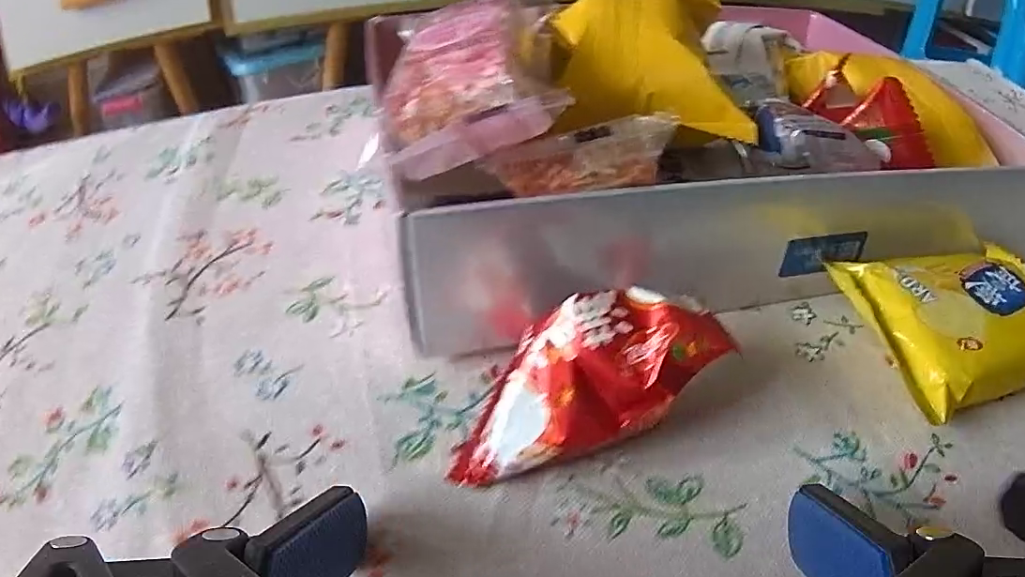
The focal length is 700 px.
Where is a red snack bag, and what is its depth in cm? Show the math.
Location: (593, 382)
Edge pixels: (453, 482), (684, 305)
Apparent size = √((684 − 453)² + (482 − 305)²) = 291 px
Actual size ≈ 6.9 cm
Distance = focal length × actual size / apparent size = 700 × 6.9 / 291 = 16.6 cm
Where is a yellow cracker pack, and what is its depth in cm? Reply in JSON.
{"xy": [958, 326], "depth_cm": 17.9}
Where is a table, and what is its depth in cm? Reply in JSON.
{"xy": [110, 279], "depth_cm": 21.7}
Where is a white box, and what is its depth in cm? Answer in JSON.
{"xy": [729, 250], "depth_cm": 19.4}
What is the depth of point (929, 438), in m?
0.173
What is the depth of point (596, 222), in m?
0.175
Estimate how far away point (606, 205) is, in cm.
17.3
